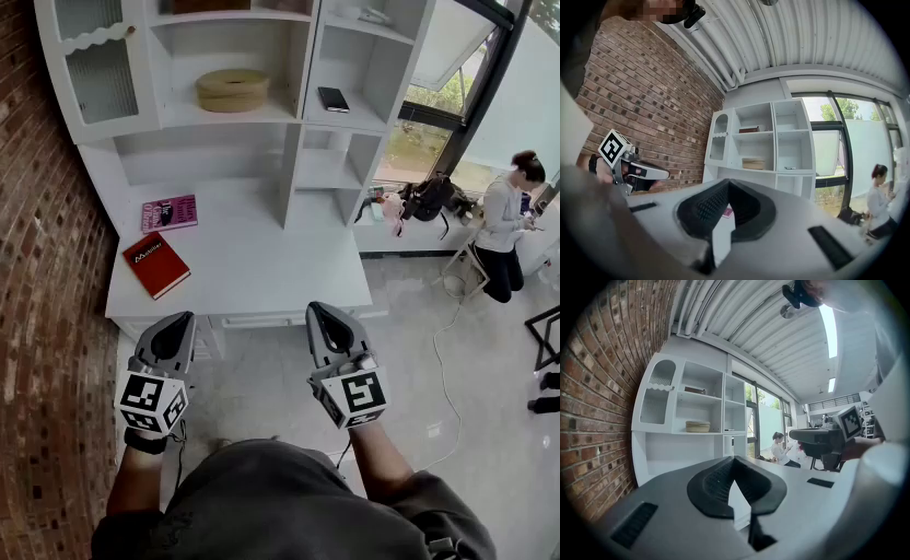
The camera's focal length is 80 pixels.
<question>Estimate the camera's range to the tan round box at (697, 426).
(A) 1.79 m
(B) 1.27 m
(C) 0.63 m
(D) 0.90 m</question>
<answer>(C)</answer>
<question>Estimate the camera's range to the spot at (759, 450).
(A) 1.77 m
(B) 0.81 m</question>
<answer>(A)</answer>
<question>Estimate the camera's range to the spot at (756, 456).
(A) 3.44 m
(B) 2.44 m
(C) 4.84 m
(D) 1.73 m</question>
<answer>(D)</answer>
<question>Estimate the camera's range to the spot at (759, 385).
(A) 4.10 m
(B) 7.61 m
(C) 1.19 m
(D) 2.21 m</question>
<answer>(D)</answer>
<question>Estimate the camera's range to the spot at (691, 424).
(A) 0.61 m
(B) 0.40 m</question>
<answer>(A)</answer>
